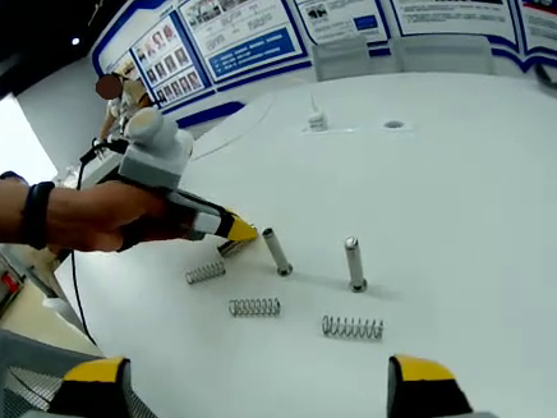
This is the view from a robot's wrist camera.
Operator: How far is point (83, 235) to the pins at (357, 262)?
Robot: ~0.246m
Operator: Estimate the camera's range to the pins at (357, 262).
Robot: ~0.216m
Operator: Give the depth of point (364, 194) relative to the camera.
Robot: ~0.350m
Operator: Point (83, 235) — depth?
Robot: ~0.199m
Operator: How far away from the viewer does point (359, 198) sit?
Robot: ~0.346m
Operator: Give me the depth of point (451, 77).
Robot: ~0.719m
Operator: Estimate the distance that separates point (451, 77) and point (364, 194).
Robot: ~0.766m
